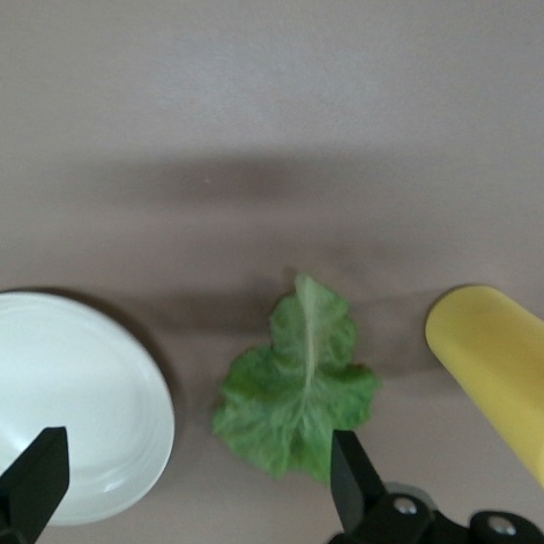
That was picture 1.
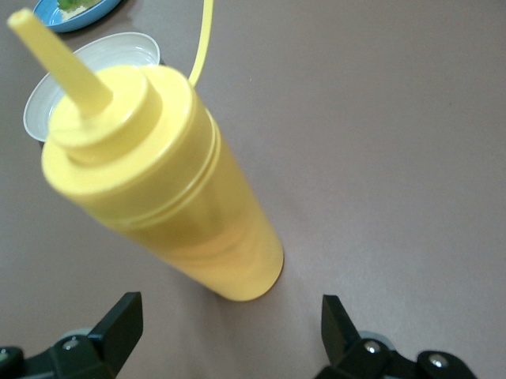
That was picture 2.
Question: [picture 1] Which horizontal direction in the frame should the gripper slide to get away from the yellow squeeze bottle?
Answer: left

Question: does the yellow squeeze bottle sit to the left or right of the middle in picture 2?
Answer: left

